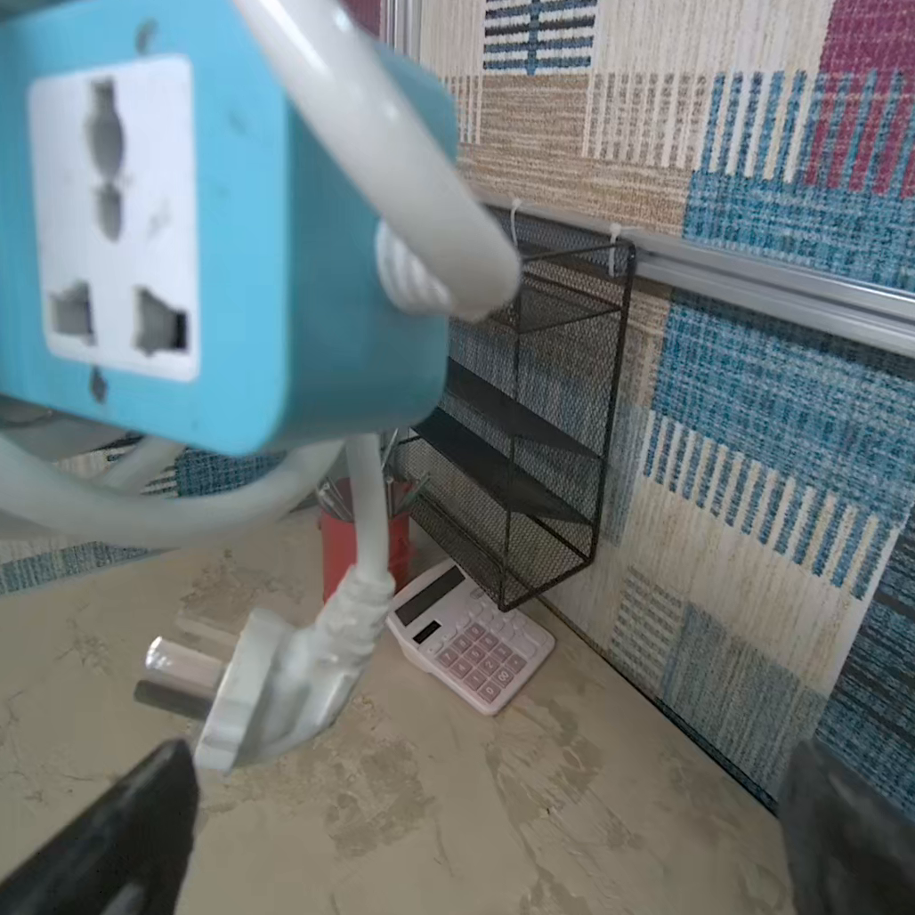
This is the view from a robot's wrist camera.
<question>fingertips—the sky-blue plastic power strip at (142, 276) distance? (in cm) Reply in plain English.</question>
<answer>Straight-line range from the fingertips to the sky-blue plastic power strip: 8.9 cm.</answer>
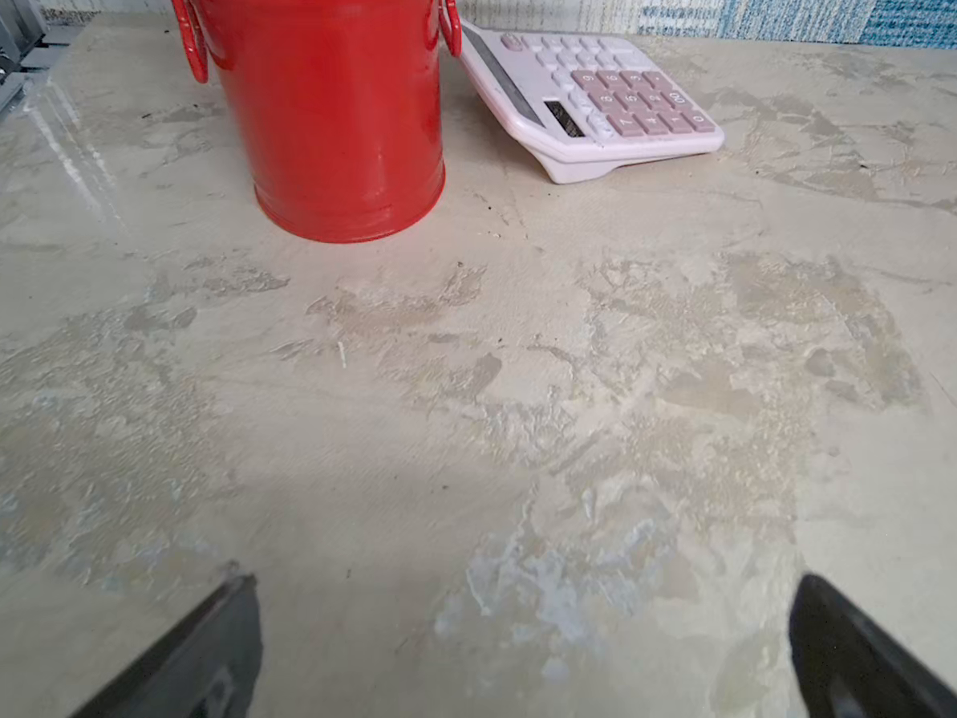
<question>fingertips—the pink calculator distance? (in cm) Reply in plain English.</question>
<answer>Straight-line range from the fingertips to the pink calculator: 24.1 cm.</answer>
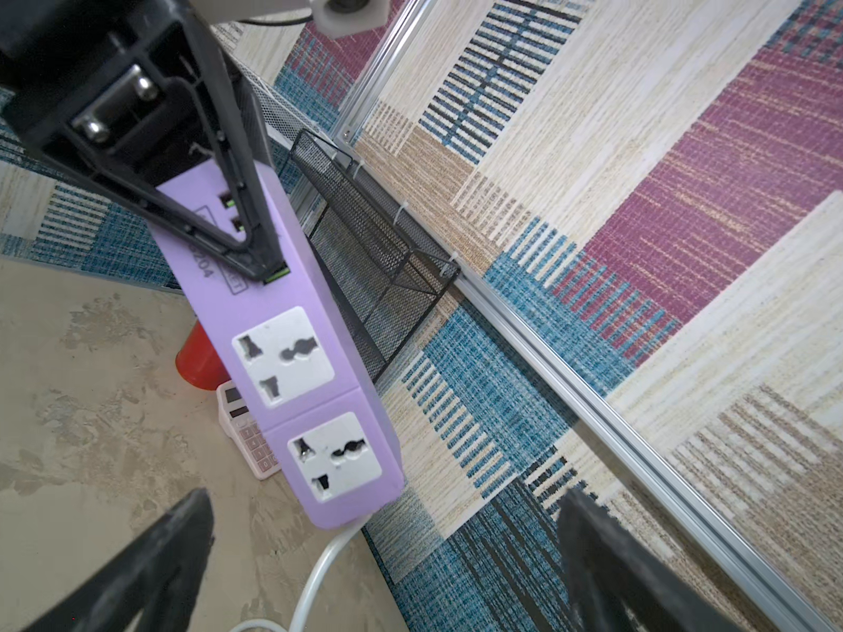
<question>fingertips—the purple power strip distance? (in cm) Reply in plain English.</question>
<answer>Straight-line range from the fingertips to the purple power strip: 6.9 cm.</answer>
